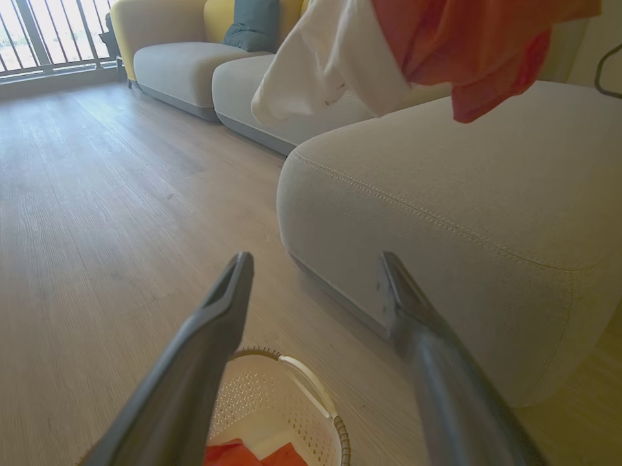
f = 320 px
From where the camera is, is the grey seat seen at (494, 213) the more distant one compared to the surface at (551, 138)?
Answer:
No
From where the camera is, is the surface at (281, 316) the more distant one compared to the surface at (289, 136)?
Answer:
No
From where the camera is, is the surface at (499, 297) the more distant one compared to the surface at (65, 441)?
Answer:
No
